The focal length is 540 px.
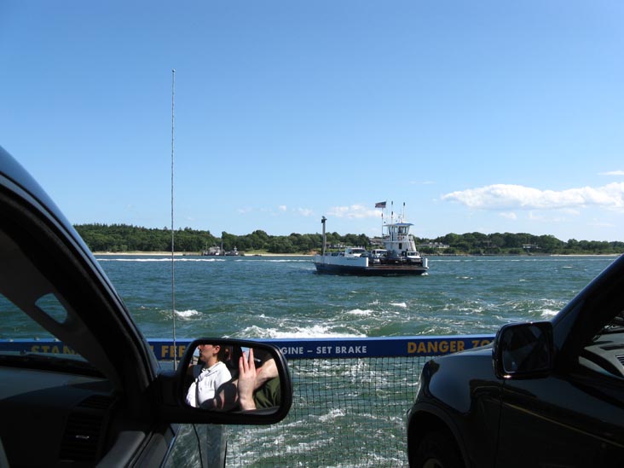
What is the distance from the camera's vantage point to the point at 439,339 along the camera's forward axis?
4.53 m

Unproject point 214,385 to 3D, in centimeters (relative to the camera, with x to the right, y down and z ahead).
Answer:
(-30, 46, 165)

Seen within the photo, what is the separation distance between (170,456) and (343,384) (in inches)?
233

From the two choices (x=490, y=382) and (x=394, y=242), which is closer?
(x=490, y=382)

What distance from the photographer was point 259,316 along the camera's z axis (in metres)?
21.2

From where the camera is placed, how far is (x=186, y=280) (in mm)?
48500

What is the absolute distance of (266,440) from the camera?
5.74m

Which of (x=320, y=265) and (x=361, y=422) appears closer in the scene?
(x=361, y=422)

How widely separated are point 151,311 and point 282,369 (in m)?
19.9

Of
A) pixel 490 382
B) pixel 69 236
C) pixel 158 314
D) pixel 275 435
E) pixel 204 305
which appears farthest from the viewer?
pixel 204 305

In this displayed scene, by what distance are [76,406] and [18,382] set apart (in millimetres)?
278

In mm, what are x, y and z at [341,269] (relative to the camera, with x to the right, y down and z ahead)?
(3377, 4111, 61875)

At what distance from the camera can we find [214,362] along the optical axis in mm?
1732

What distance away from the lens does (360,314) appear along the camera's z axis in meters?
22.2

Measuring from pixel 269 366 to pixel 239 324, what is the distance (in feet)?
56.7

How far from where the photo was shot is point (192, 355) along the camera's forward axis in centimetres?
165

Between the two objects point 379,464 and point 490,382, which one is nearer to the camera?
point 490,382

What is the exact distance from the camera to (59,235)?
48.9 inches

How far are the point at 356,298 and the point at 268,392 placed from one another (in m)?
30.4

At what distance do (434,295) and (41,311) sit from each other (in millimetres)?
33872

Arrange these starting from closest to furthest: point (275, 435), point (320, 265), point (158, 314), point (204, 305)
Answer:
point (275, 435)
point (158, 314)
point (204, 305)
point (320, 265)

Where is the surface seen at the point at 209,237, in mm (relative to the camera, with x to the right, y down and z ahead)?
(-8601, 286, 45125)

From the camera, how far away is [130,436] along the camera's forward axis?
1.52 metres
